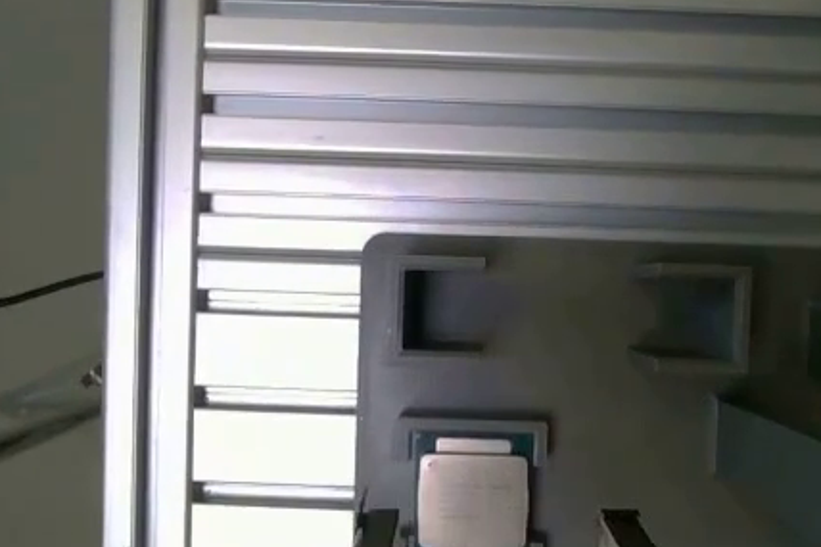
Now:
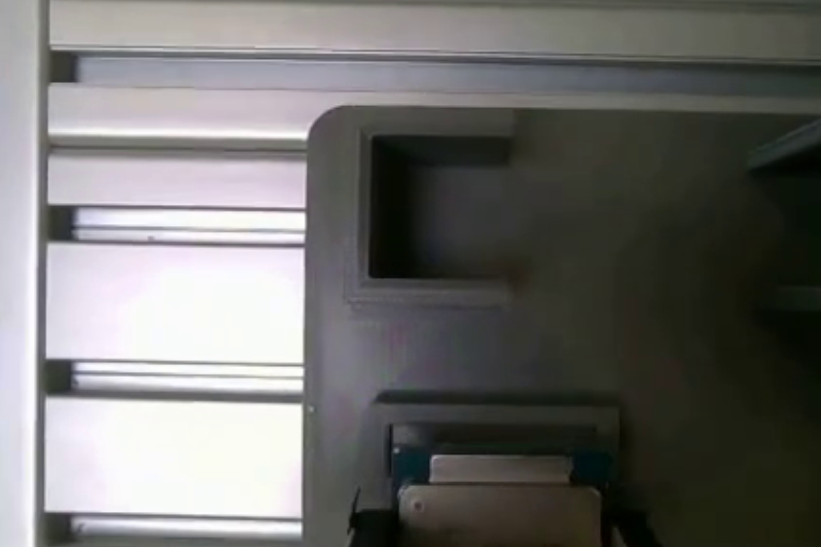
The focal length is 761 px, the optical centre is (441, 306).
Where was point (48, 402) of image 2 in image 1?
[195, 411]
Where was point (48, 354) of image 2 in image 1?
[195, 381]
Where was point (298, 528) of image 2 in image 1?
[351, 494]
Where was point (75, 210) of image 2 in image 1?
[213, 290]
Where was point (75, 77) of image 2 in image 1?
[214, 209]
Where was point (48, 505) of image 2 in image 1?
[195, 476]
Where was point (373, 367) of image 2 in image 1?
[400, 395]
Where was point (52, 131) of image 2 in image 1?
[200, 243]
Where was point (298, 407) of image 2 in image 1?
[353, 418]
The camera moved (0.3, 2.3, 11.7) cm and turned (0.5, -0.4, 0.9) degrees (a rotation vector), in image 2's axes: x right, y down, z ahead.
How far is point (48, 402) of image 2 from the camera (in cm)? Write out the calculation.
Match in image 1: (195, 411)
Lens distortion: small
Without the rotation = (195, 411) rotated by (-0.5, 0.4, -0.9) degrees = (202, 421)
Shift in x = 202 - 48 = 154 px
Pixels from centre = 202 - 441 = -239 px
Depth = (focal length * move right - pixels from centre * move ahead) / shift = (761 * 0.3 - (-239) * 11.7) / 154 = (228.3 - (-2796.3)) / 154 = 3024.6 / 154 = 19.6 cm
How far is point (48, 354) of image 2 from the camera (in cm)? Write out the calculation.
Match in image 1: (195, 381)
Lens distortion: small
Without the rotation = (195, 381) rotated by (-0.5, 0.4, -0.9) degrees = (202, 391)
Shift in x = 202 - 48 = 154 px
Pixels from centre = 202 - 441 = -239 px
Depth = (focal length * move right - pixels from centre * move ahead) / shift = (761 * 0.3 - (-239) * 11.7) / 154 = (228.3 - (-2796.3)) / 154 = 3024.6 / 154 = 19.6 cm
